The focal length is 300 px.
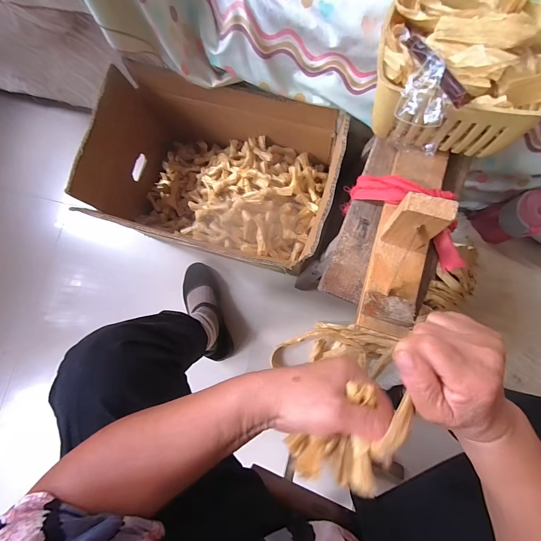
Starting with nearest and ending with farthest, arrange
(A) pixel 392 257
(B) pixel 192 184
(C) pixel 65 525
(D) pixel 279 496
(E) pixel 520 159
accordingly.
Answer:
(C) pixel 65 525
(A) pixel 392 257
(D) pixel 279 496
(E) pixel 520 159
(B) pixel 192 184

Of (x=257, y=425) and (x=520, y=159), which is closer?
(x=257, y=425)

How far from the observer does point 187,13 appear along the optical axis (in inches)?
18.19

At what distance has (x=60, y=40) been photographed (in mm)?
544

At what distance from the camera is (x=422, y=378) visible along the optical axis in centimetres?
21.3

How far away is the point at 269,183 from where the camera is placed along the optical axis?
612mm

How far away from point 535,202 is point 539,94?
0.337 m

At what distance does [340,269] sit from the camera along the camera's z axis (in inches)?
15.12

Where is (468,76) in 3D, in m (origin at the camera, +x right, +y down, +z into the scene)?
(0.200, -0.196, 0.299)

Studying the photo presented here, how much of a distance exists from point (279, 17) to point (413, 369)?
46.9 cm

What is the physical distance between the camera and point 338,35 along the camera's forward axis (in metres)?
0.409

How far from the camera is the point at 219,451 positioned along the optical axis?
25.7 centimetres

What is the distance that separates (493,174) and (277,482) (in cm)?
64.2

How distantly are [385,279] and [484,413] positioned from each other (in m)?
0.171

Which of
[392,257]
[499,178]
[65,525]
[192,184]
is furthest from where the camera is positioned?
[192,184]

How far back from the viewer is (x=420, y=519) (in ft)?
1.189

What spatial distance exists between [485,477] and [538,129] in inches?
19.65

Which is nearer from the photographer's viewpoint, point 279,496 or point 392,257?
point 392,257

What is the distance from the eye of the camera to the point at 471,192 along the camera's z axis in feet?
1.971

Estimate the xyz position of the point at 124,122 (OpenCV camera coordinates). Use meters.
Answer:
(-0.309, -0.314, 0.628)

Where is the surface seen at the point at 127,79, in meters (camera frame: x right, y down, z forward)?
(-0.292, -0.390, 0.605)

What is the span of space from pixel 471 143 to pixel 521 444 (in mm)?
304

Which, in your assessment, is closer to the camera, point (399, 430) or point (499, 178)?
point (399, 430)
